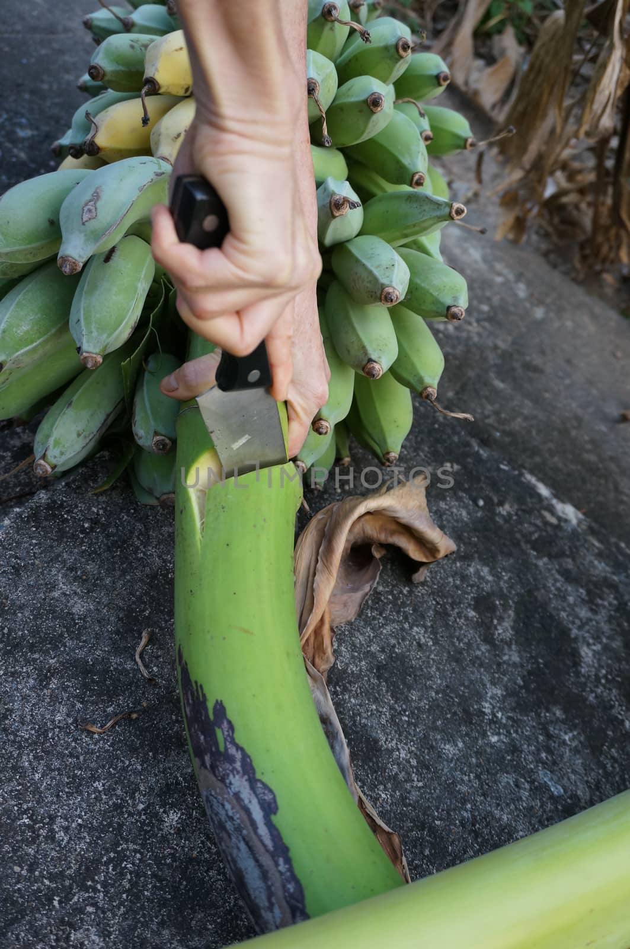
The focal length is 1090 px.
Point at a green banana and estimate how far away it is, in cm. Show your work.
Location: (80, 416)
Opposite edges: (38, 474), (135, 341)
Apparent size = sqrt((135 - 38)^2 + (474 - 341)^2) = 165 px
Real size: about 11.9 cm
Depth = focal length * real size / apparent size = 1090 * 11.9 / 165 = 78.6 cm
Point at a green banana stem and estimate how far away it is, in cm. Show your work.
Location: (258, 696)
Opposite edges: (194, 403), (307, 916)
Apparent size = sqrt((307 - 194)^2 + (916 - 403)^2) = 525 px
Real size: about 32.0 cm
Depth = focal length * real size / apparent size = 1090 * 32.0 / 525 = 66.4 cm
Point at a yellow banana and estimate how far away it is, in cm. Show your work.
Location: (126, 128)
Opposite edges: (86, 154), (176, 97)
Apparent size = sqrt((176 - 86)^2 + (154 - 97)^2) = 107 px
Real size: about 8.0 cm
Depth = focal length * real size / apparent size = 1090 * 8.0 / 107 = 81.5 cm
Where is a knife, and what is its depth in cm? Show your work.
Location: (236, 377)
Opposite edges: (191, 175), (256, 468)
Apparent size = sqrt((256 - 191)^2 + (468 - 175)^2) = 300 px
Real size: about 18.0 cm
Depth = focal length * real size / apparent size = 1090 * 18.0 / 300 = 65.4 cm
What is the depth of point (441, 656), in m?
0.833
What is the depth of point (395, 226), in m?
0.785
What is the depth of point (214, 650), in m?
0.673
